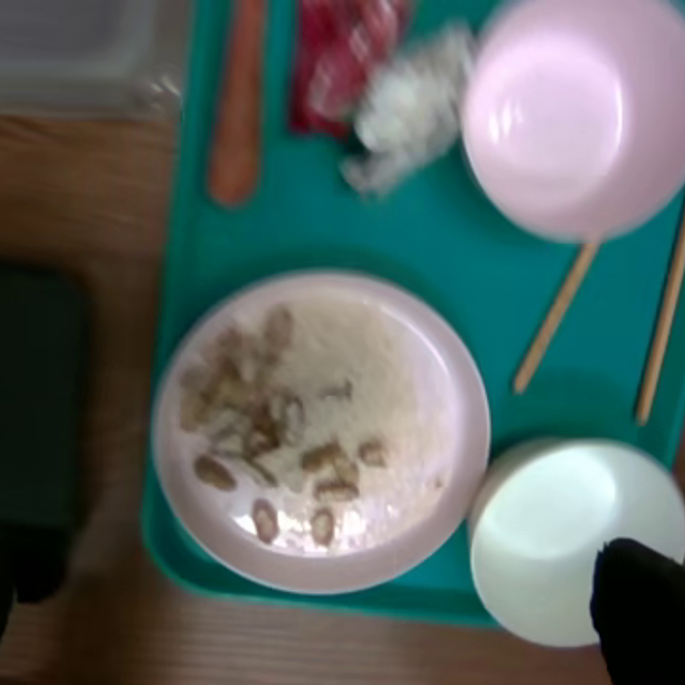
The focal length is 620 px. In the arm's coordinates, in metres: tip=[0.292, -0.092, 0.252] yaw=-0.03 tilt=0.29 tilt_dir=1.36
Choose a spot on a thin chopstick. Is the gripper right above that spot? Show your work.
Thin chopstick: at (659, 349)
Where the gripper would land: (277, 327)
Error right in the picture ≈ 0.222 m
Error up in the picture ≈ -0.012 m
Picture right, in the arm's axes = (cos(yaw), sin(yaw)) = (cos(-0.03), sin(-0.03)) = (1.000, -0.030)
Picture up, in the arm's axes = (-sin(yaw), cos(yaw)) = (0.030, 1.000)
Move = error right · picture right + error up · picture up = 0.222 · (1.000, -0.030) + (-0.012) · (0.030, 1.000) = (0.222, -0.019) m
Target = tip + move = (0.292, -0.092) + (0.222, -0.019) = (0.514, -0.111) m
Length of the move = √(0.222² + (-0.019)²) = 0.223 m
Lined up (within 0.02 m)? 0.223 ≥ 0.02, so no
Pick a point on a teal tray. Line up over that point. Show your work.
Teal tray: at (427, 238)
Where the gripper would land: (277, 327)
Error right in the picture ≈ 0.084 m
Error up in the picture ≈ 0.049 m
Picture right, in the arm's axes = (cos(yaw), sin(yaw)) = (cos(-0.03), sin(-0.03)) = (1.000, -0.030)
Picture up, in the arm's axes = (-sin(yaw), cos(yaw)) = (0.030, 1.000)
Move = error right · picture right + error up · picture up = 0.084 · (1.000, -0.030) + 0.049 · (0.030, 1.000) = (0.085, 0.046) m
Target = tip + move = (0.292, -0.092) + (0.085, 0.046) = (0.377, -0.046) m
Length of the move = √(0.085² + 0.046²) = 0.097 m
Lined up already (within 0.02 m)? 0.097 ≥ 0.02, so no
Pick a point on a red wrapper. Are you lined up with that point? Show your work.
Red wrapper: at (364, 48)
Where the gripper would land: (277, 327)
Error right in the picture ≈ 0.042 m
Error up in the picture ≈ 0.140 m
Picture right, in the arm's axes = (cos(yaw), sin(yaw)) = (cos(-0.03), sin(-0.03)) = (1.000, -0.030)
Picture up, in the arm's axes = (-sin(yaw), cos(yaw)) = (0.030, 1.000)
Move = error right · picture right + error up · picture up = 0.042 · (1.000, -0.030) + 0.140 · (0.030, 1.000) = (0.046, 0.139) m
Target = tip + move = (0.292, -0.092) + (0.046, 0.139) = (0.338, 0.047) m
Length of the move = √(0.046² + 0.139²) = 0.146 m
Lined up (within 0.02 m)? 0.146 ≥ 0.02, so no
